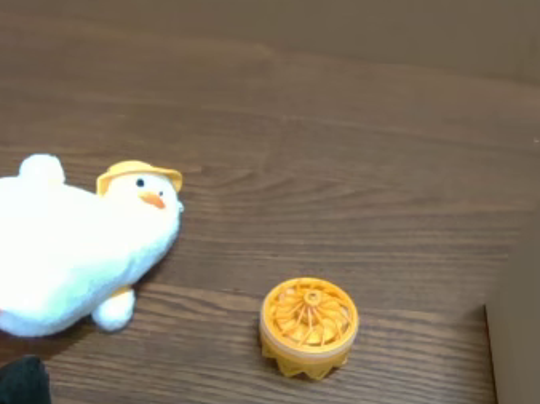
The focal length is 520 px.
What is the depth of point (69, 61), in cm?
51.1
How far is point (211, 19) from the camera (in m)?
0.578
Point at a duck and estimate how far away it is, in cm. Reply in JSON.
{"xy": [42, 248], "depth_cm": 23.6}
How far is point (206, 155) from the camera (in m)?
0.413
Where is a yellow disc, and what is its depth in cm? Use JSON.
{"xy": [309, 310], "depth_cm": 27.5}
